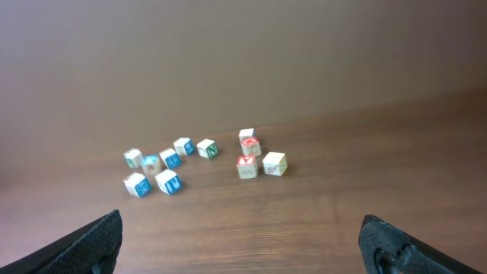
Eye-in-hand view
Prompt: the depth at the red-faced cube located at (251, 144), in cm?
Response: Approx. 49.2 centimetres.

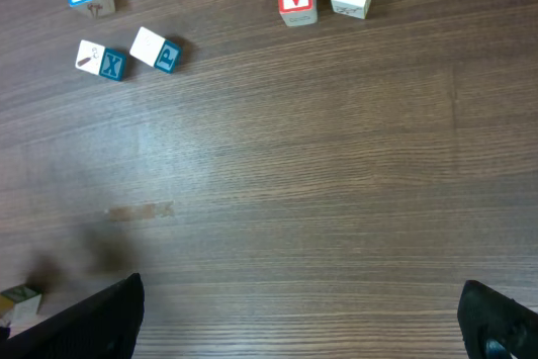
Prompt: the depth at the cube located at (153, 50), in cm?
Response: Approx. 31.8 centimetres.

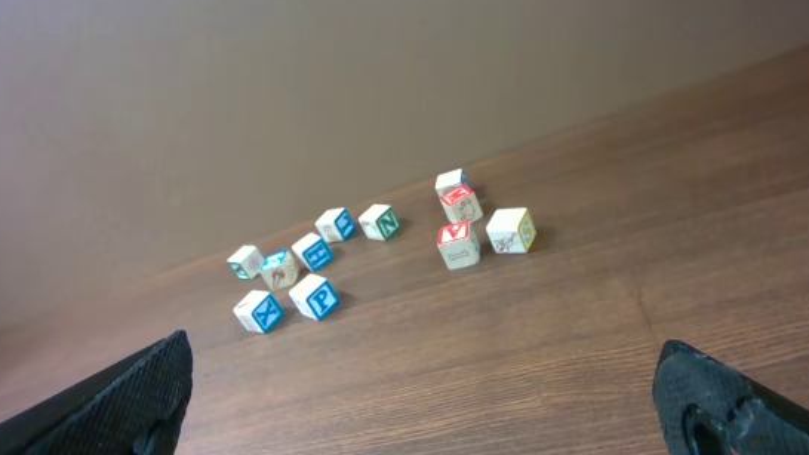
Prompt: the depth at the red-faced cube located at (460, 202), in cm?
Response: Approx. 49.0 centimetres.

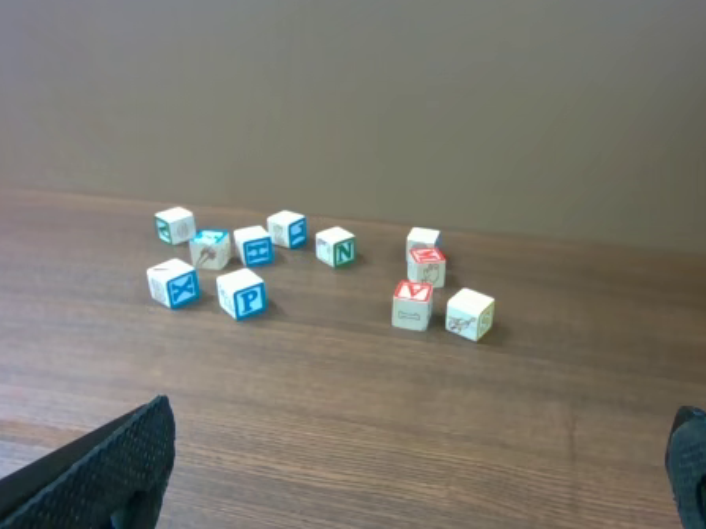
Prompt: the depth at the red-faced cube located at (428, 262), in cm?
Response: Approx. 49.1 centimetres.

